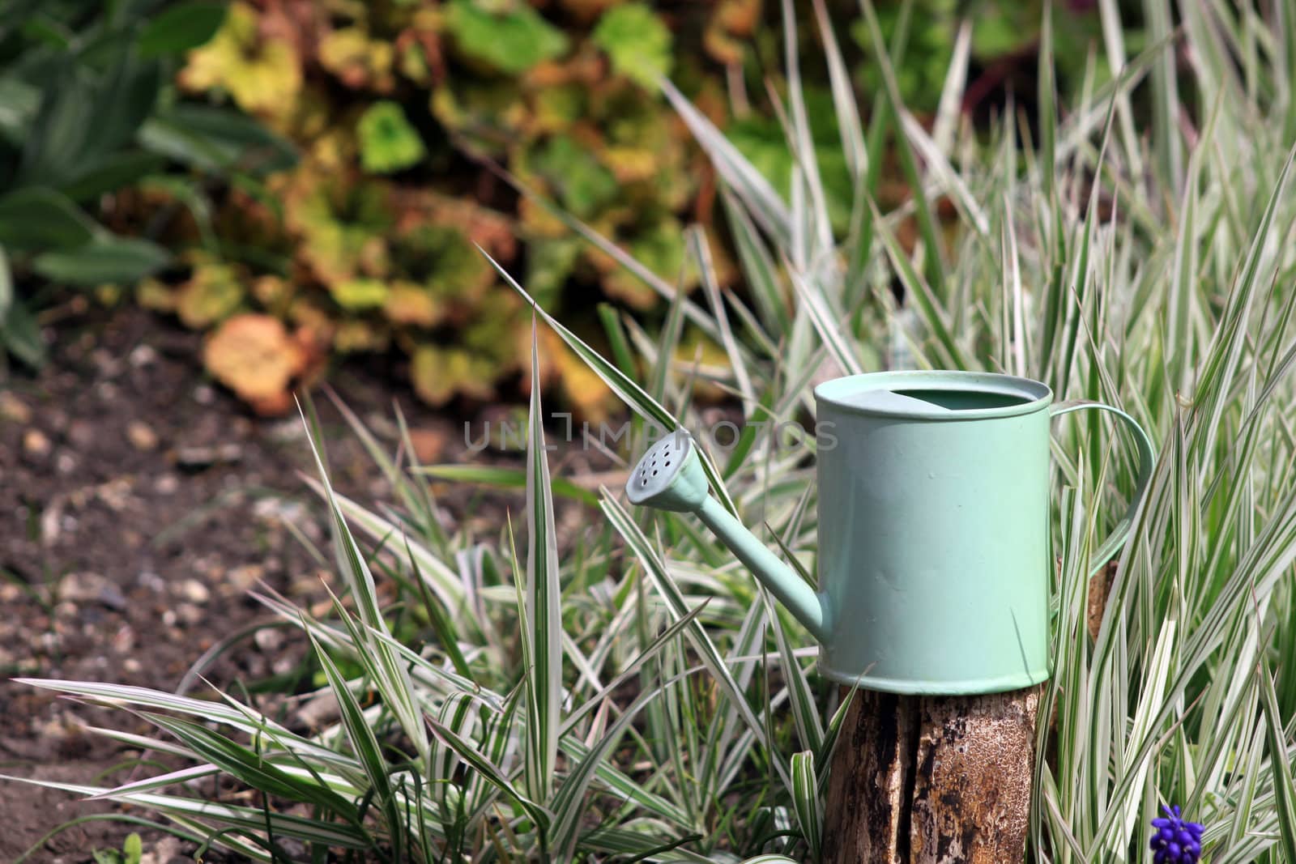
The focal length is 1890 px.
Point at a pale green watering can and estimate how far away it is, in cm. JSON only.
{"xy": [914, 527], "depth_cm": 70.1}
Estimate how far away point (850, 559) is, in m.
0.716
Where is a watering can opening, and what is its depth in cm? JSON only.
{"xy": [935, 394], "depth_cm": 75.3}
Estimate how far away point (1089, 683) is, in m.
0.739
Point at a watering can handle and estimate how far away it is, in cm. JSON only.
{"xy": [1138, 490], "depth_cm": 75.4}
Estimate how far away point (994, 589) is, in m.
0.707
